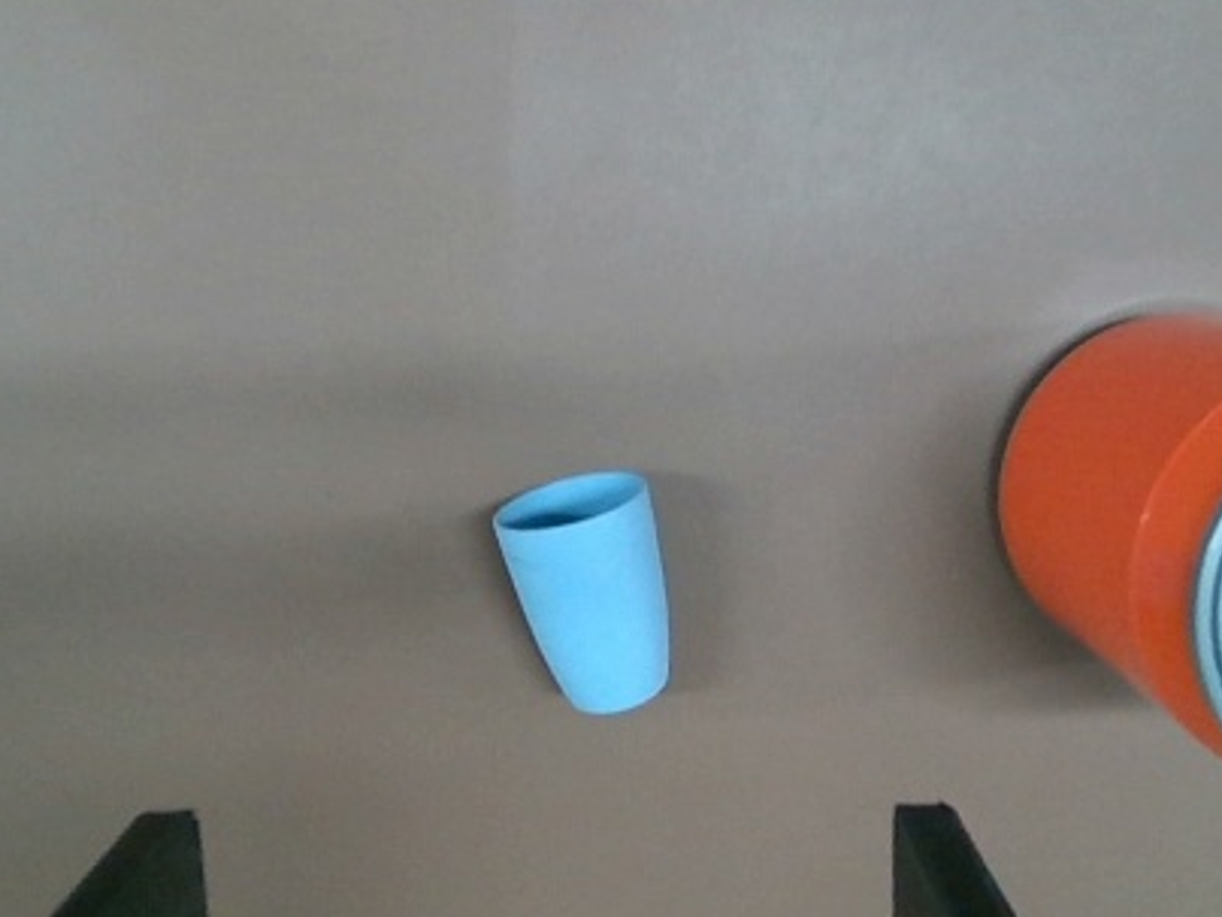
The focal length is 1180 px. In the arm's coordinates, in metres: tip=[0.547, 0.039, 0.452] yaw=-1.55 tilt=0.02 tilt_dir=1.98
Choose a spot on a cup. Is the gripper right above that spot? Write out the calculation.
Cup: pixel (576, 537)
Spot straight below the gripper: (617, 405)
Gap right in the picture ~ -0.020 m
Gap up in the picture ~ -0.056 m
Picture right, in the arm's axes = (cos(yaw), sin(yaw)) = (cos(-1.55), sin(-1.55)) = (0.021, -1.000)
Picture up, in the arm's axes = (-sin(yaw), cos(yaw)) = (1.000, 0.021)
Move = gap right * picture right + gap up * picture up = -0.020 * (0.021, -1.000) + (-0.056) * (1.000, 0.021) = (-0.056, 0.019) m
Target = tip + move = (0.547, 0.039) + (-0.056, 0.019) = (0.491, 0.058) m
Distance to move = sqrt((-0.056)**2 + 0.019**2) = 0.059 m
Lined up (within 0.02 m)? 0.059 >= 0.02, so no
